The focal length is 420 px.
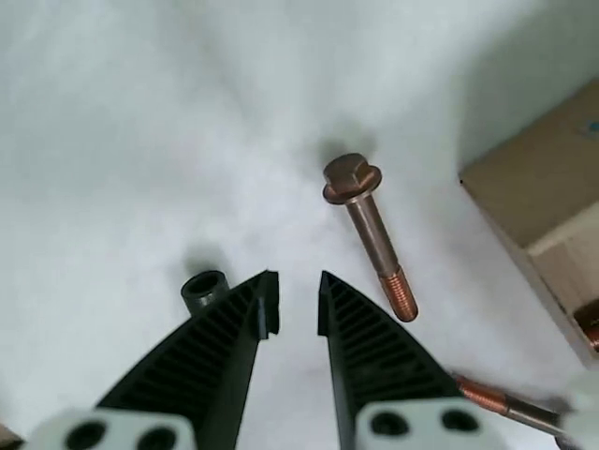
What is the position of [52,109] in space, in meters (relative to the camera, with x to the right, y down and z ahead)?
(-0.086, -0.040, 0.147)

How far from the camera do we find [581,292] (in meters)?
0.166

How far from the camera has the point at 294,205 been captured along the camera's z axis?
0.519ft

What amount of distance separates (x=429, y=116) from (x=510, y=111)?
0.026 meters

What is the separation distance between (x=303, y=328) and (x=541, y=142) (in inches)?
4.46

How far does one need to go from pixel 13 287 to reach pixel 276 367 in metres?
0.117

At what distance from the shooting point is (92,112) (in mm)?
147

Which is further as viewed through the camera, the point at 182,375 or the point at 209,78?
the point at 209,78

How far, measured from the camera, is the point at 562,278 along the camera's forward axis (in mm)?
164

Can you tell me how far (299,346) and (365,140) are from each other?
9.5 cm

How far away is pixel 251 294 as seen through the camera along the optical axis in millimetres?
122

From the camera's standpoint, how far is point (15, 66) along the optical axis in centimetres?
14.2

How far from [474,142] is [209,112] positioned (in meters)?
0.091

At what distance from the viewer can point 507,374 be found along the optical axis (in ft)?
0.618

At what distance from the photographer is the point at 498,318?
0.176 m

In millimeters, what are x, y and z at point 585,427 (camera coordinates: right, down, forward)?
(132, 94, 195)

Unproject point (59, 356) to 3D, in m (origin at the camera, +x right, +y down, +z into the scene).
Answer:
(-0.109, 0.060, 0.192)

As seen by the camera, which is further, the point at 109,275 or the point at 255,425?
the point at 255,425

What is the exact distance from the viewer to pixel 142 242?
0.548 feet

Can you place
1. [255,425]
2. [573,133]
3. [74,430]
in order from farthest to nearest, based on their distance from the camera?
[255,425] > [573,133] > [74,430]

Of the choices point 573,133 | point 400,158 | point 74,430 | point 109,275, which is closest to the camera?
point 74,430

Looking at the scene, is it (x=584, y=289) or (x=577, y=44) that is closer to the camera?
(x=577, y=44)

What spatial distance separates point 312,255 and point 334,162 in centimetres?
4.1
